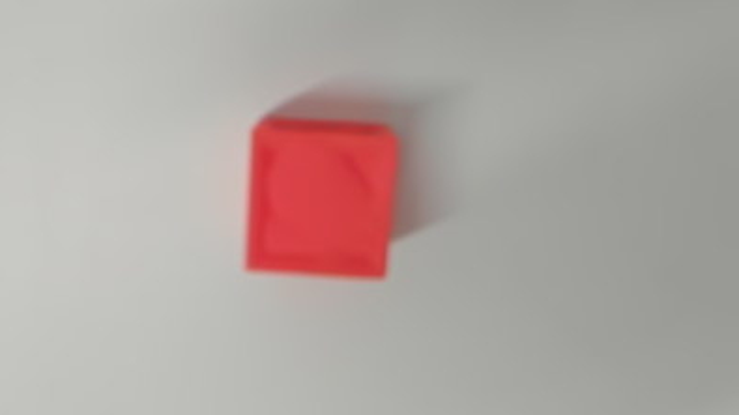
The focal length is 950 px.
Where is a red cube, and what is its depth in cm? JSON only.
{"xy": [324, 176], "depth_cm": 34.8}
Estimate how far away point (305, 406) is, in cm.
42.7
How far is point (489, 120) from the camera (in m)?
0.389
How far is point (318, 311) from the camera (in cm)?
41.4
